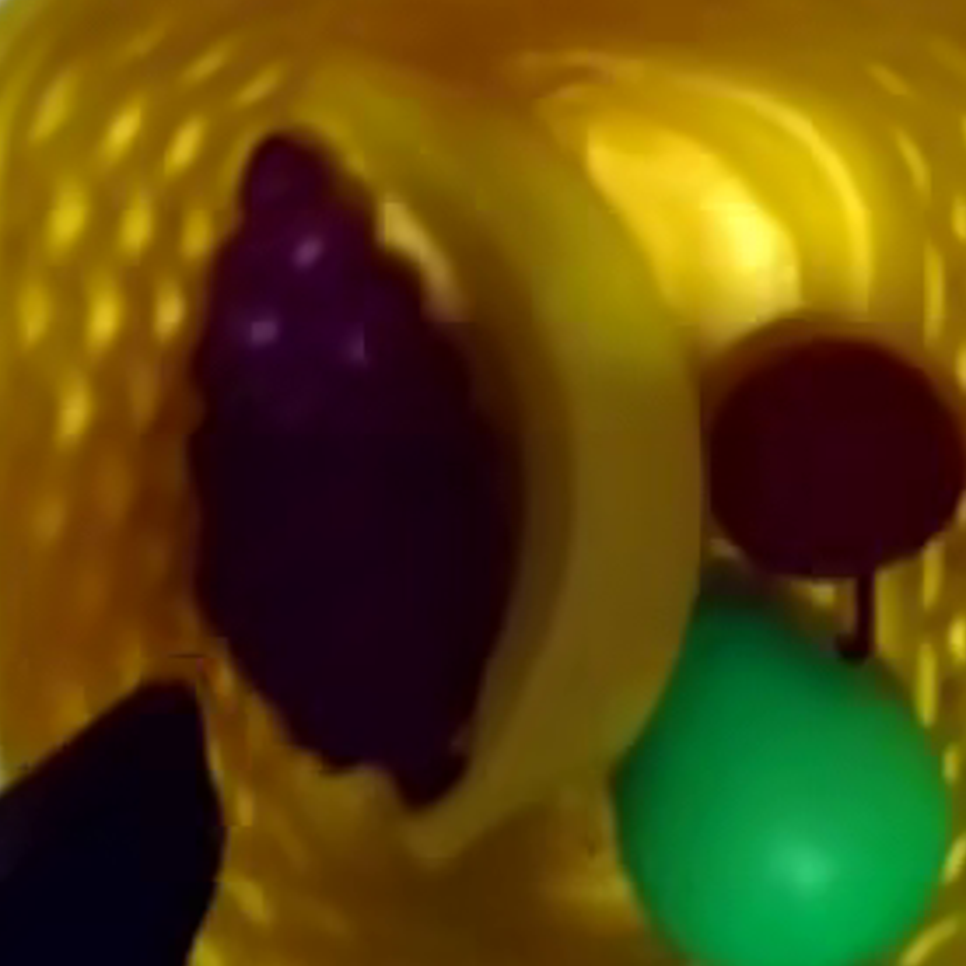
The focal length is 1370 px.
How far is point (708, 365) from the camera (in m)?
0.27
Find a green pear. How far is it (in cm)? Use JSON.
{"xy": [782, 813], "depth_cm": 22.6}
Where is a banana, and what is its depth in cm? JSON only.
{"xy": [582, 481], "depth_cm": 22.6}
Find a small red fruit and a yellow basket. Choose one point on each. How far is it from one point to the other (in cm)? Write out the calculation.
Small red fruit: pixel (845, 446), depth ~ 24.0 cm
Yellow basket: pixel (82, 183), depth ~ 17.4 cm
Gap across the image ~ 11.8 cm
Depth gap = 24.0 - 17.4 = 6.6 cm
Total distance = sqrt(gap across the image**2 + depth gap**2) = sqrt(11.8**2 + 6.6**2) = 13.5 cm
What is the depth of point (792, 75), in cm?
25.3
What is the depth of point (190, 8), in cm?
17.2
